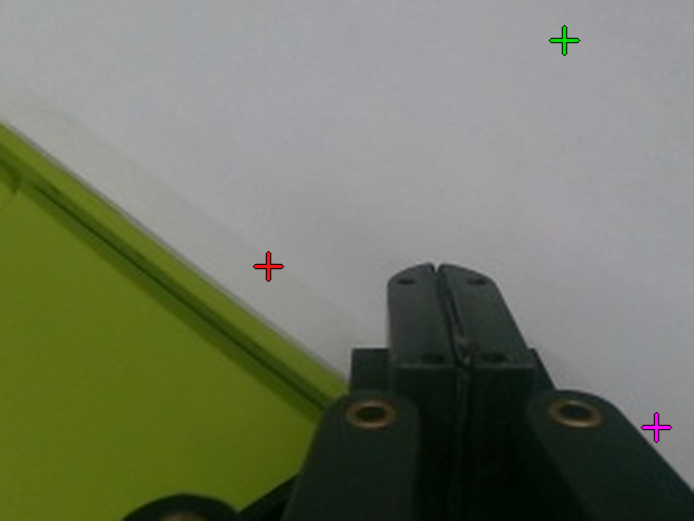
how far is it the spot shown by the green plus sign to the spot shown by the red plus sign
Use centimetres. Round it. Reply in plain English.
The real-world distance between the spot shown by the green plus sign and the spot shown by the red plus sign is approximately 11 centimetres.
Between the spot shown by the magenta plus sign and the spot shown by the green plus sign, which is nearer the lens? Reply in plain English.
Between the spot shown by the green plus sign and the spot shown by the magenta plus sign, the one that comes first in depth is the spot shown by the magenta plus sign.
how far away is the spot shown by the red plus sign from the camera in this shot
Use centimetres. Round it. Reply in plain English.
In camera coordinates, the spot shown by the red plus sign has a depth of 13 centimetres.
